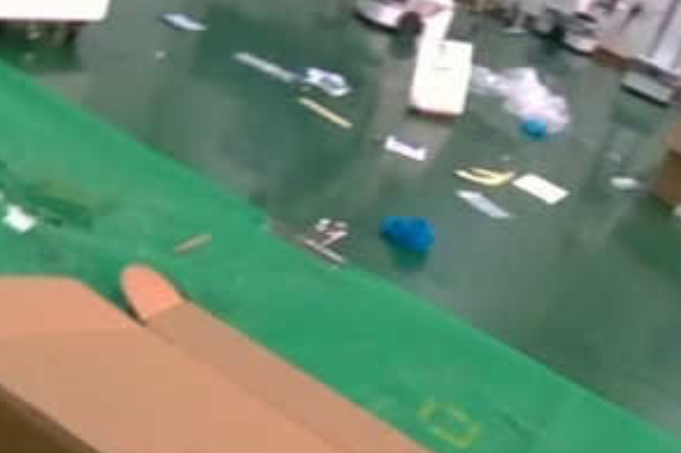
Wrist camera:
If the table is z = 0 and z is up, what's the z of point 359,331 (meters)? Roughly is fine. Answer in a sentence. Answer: Point 359,331 is 0.00 metres above the table.
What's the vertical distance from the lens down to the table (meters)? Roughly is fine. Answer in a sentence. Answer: The camera is 0.31 metres above the table.
